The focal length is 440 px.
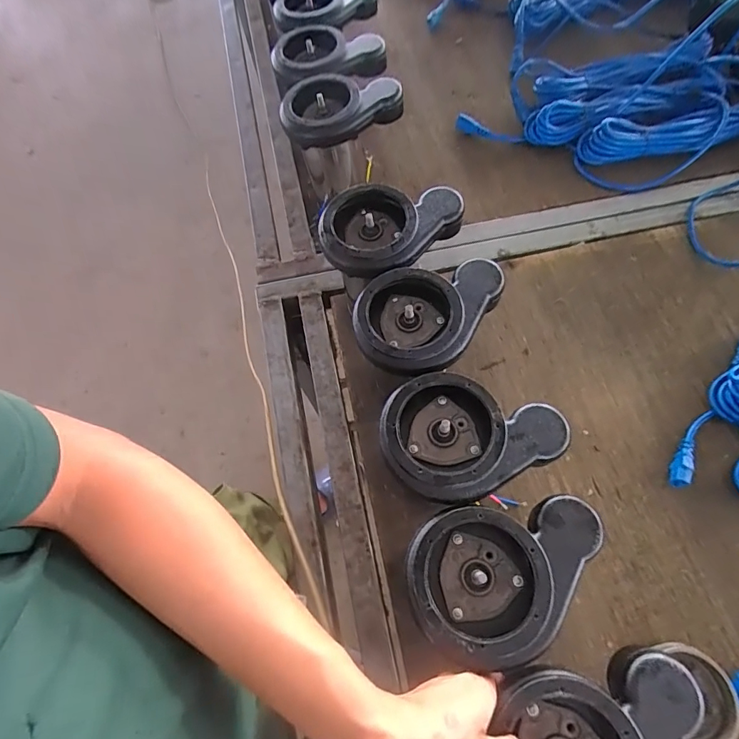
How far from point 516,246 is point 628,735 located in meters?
0.621

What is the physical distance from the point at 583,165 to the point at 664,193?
142 mm

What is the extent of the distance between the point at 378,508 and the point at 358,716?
12.09 inches

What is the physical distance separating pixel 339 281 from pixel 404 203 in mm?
213

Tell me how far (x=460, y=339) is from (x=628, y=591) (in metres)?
0.360

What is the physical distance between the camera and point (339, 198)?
20.62 inches

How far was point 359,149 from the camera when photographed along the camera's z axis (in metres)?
0.776

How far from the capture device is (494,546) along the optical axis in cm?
38.4

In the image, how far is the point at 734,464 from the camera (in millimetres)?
546

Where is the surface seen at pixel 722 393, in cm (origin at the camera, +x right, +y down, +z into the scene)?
(46.0, 3.1, 56.9)

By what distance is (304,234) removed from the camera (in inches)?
30.37

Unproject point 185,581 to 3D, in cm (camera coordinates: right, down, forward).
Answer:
(-11.2, 12.9, 26.5)

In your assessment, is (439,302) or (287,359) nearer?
(439,302)

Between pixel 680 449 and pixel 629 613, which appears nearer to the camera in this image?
pixel 629 613

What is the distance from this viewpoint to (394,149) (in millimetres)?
809

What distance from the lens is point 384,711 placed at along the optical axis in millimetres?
270

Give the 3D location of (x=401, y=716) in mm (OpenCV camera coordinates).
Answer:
(20, 217, 273)

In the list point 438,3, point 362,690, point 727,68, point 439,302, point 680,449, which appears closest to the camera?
point 362,690

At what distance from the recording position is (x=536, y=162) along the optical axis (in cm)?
82.7

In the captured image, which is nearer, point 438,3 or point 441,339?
point 441,339

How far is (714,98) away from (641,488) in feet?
2.419

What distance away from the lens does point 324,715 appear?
0.263 meters

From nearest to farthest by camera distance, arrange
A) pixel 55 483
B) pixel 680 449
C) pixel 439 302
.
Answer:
1. pixel 55 483
2. pixel 439 302
3. pixel 680 449
